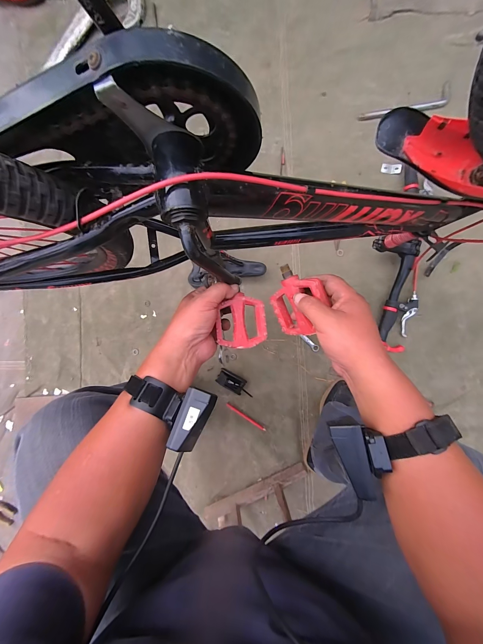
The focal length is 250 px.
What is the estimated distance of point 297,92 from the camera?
28.93 inches

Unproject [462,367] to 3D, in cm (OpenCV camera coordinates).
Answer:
(60.4, 12.4, 67.5)

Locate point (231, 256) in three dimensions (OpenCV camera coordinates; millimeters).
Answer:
(-28, -192, 720)

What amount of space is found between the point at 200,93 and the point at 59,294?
2.701ft

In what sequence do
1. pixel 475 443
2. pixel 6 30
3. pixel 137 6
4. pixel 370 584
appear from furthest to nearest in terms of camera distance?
pixel 6 30
pixel 137 6
pixel 475 443
pixel 370 584

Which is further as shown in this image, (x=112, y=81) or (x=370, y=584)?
(x=370, y=584)

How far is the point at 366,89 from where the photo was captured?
2.380 feet

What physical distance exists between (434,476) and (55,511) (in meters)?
0.334

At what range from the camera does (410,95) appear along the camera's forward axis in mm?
710

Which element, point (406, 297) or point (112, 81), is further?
point (406, 297)

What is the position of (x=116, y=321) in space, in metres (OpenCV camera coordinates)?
(-0.392, -0.002, 0.776)

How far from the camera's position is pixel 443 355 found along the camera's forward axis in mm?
674

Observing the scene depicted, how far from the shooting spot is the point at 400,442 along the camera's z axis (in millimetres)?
229

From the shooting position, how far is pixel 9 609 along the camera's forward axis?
165 mm

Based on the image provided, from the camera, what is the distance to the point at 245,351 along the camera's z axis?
728 millimetres

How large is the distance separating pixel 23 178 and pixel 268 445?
2.464ft

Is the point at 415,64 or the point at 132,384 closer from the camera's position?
the point at 132,384

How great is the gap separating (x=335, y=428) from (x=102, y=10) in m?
0.373

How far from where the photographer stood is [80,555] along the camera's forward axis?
0.691ft

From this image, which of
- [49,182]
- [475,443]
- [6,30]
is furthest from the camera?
[6,30]

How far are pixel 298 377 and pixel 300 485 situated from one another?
0.998 feet

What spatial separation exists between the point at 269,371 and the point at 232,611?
0.535m

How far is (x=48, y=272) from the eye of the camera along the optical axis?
51.0cm
